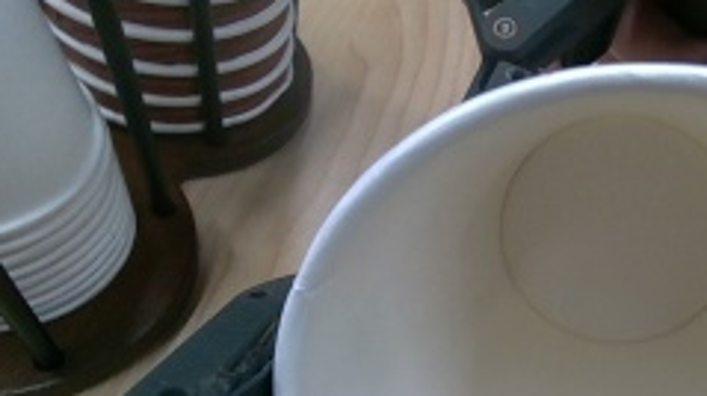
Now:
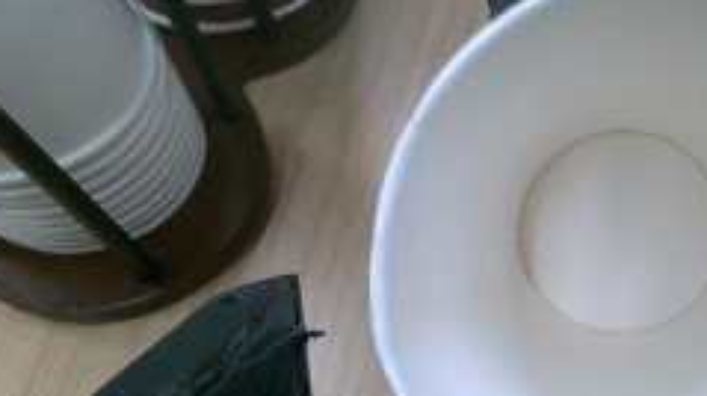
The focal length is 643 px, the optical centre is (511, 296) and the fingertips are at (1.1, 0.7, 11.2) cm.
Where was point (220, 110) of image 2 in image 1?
[154, 204]
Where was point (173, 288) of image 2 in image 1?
[75, 377]
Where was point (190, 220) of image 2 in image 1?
[105, 309]
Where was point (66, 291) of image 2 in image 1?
out of view
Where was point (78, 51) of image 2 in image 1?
[27, 129]
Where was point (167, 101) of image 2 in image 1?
[105, 189]
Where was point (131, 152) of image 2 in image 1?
[60, 232]
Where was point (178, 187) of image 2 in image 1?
[100, 274]
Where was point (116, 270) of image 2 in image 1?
[11, 356]
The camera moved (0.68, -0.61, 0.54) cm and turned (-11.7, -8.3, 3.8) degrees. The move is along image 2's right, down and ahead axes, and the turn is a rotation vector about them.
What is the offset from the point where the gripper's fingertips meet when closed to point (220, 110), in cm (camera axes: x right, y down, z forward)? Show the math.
Same point in image 1: (154, 204)
Lens distortion: small
Without the rotation = (154, 204) rotated by (11.7, 8.3, -3.8) degrees = (245, 96)
Disparity in x = 245 − 220 = 25 px
Pixels from centre = 245 − 511 = -266 px
Depth = (focal length × move right − pixels from centre × move ahead) / disparity = (643 × 0.68 − (-266) × 0.54) / 25 = (437.24 − (-143.64)) / 25 = 580.88 / 25 = 23.2 cm
Right of the camera = (x − centre x) × depth / focal length = (220 − 511) × 23.2 / 643 = -10.5 cm
Down from the camera = (y − centre y) × depth / focal length = (110 − 296) × 23.2 / 643 = -6.7 cm
From the fingertips = (right, down, depth) − fingertips = (-10.5, -6.7, 23.2) − (1.1, 0.7, 11.2) = (-11.6, -7.4, 12.0) cm
Between the fingers? no
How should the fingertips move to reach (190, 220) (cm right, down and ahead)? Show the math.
Same point in image 1: (105, 309)
Lens distortion: small
Without the rotation = (105, 309) rotated by (11.7, 8.3, -3.8) degrees = (219, 203)
Disparity in x = 219 − 190 = 29 px
Pixels from centre = 219 − 511 = -292 px
Depth = (focal length × move right − pixels from centre × move ahead) / disparity = (643 × 0.68 − (-292) × 0.54) / 29 = (437.24 − (-157.68)) / 29 = 594.92 / 29 = 20.5 cm
Right of the camera = (x − centre x) × depth / focal length = (190 − 511) × 20.5 / 643 = -10.2 cm
Down from the camera = (y − centre y) × depth / focal length = (220 − 296) × 20.5 / 643 = -2.4 cm
From the fingertips = (right, down, depth) − fingertips = (-10.2, -2.4, 20.5) − (1.1, 0.7, 11.2) = (-11.3, -3.1, 9.3) cm
Between the fingers? no
